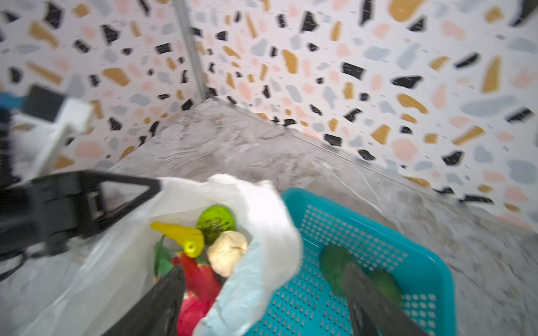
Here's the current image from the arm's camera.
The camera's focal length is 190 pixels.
- If the image were mirrored left to right before planning, on which side, right or left, would the white plastic bag at [113, 280] appear?
- right
- Which vertical edge of the frame is not the closest one to the white plastic bag at [113, 280], left or right?
- right
